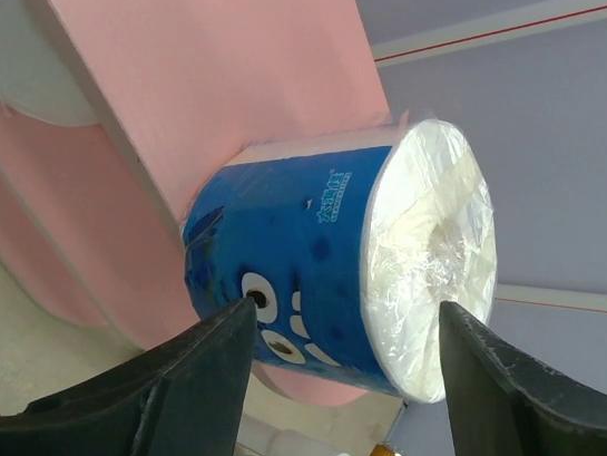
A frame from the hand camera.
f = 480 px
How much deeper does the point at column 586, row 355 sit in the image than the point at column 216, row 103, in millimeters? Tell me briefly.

Around 410 mm deeper.

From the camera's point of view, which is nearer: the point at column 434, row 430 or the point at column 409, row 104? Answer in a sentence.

The point at column 409, row 104 is closest.

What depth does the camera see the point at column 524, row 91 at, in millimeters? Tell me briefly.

Around 466 mm.

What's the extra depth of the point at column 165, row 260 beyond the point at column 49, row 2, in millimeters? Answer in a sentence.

The point at column 165, row 260 is 219 mm farther back.

